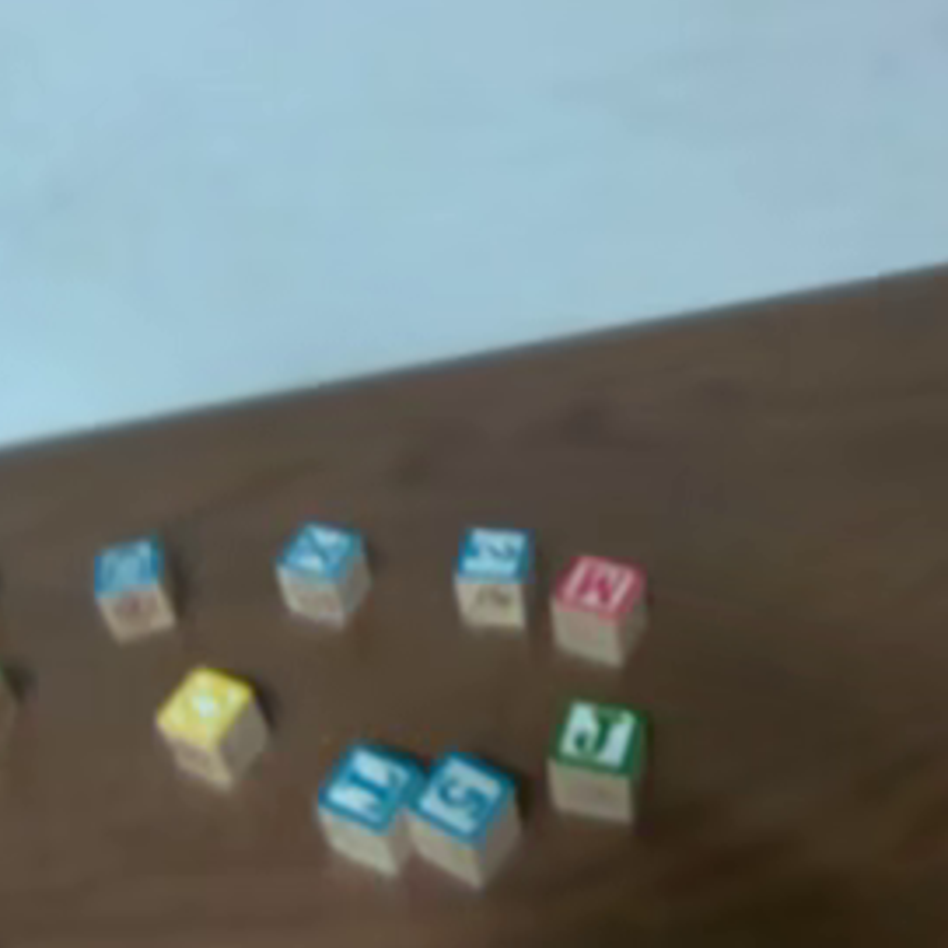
With the green block at [606, 732] as the reference, the yellow cube at [208, 718] lies to the left in the picture.
Taking the yellow cube at [208, 718] as reference, the red-lettered wooden cube at [596, 603] appears on the right side in the photo.
